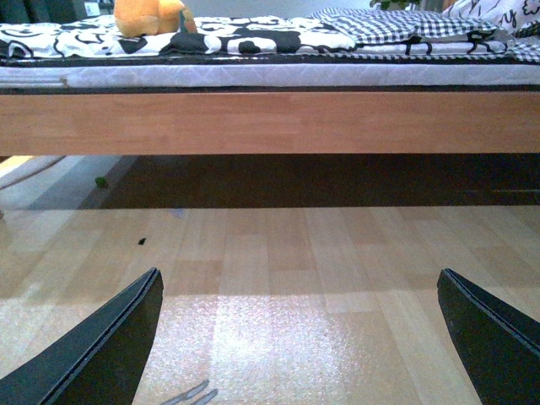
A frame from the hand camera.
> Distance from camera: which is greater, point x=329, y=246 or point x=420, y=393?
point x=329, y=246
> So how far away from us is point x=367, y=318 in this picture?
approx. 0.776 m
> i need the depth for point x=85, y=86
approx. 0.882 m
